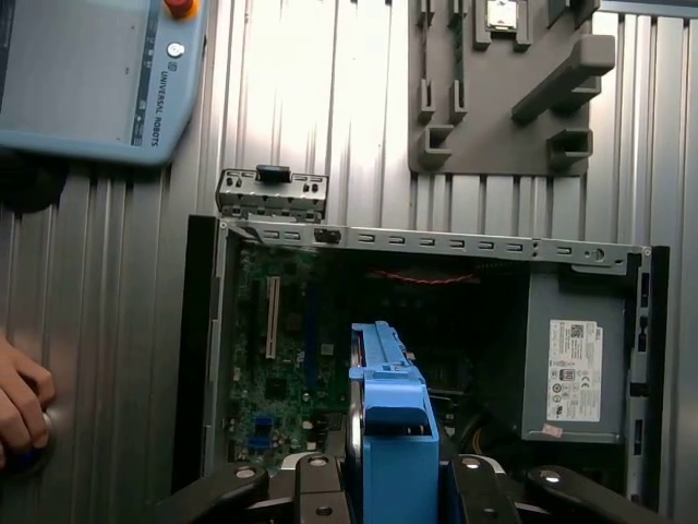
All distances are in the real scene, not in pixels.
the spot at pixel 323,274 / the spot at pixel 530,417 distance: 24.1 cm
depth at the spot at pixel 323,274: 46.6 cm
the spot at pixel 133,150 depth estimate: 44.6 cm
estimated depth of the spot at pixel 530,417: 33.1 cm
